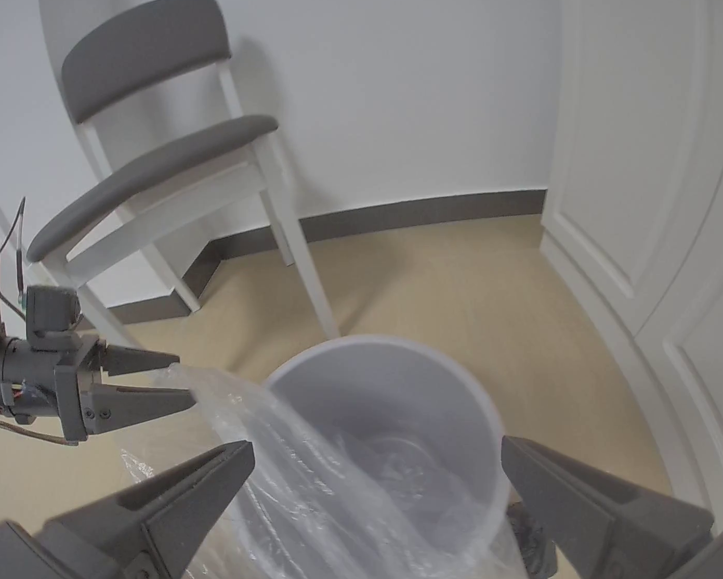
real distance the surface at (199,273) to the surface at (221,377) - 0.772 metres
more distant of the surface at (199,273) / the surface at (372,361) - the surface at (199,273)
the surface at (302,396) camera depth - 0.270 metres
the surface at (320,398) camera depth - 0.286 metres
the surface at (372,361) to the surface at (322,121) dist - 0.677 metres
